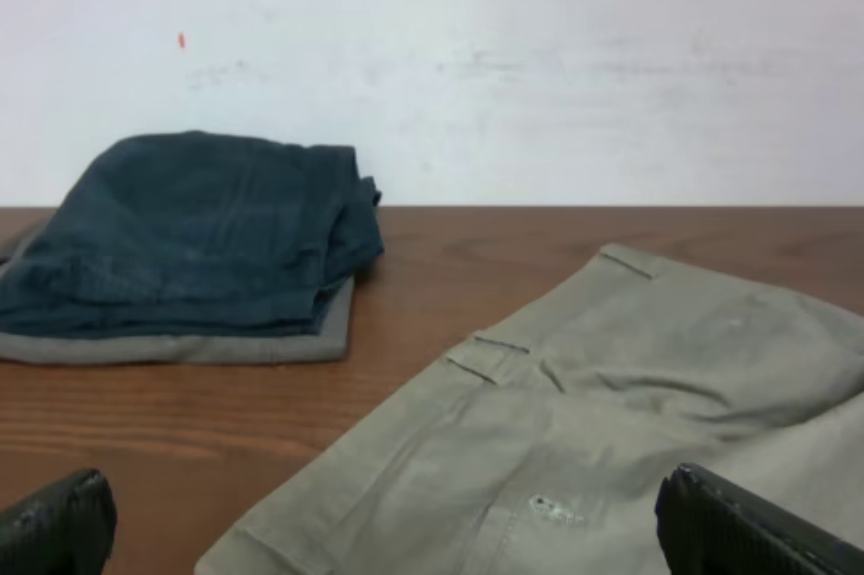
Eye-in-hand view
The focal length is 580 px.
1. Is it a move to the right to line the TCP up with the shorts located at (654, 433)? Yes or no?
Yes.
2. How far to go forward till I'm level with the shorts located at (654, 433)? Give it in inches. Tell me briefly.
Roughly 7.0 inches.
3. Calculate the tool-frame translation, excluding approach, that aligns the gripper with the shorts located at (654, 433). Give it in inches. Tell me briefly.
Go 5.7 inches right and 5.3 inches down.
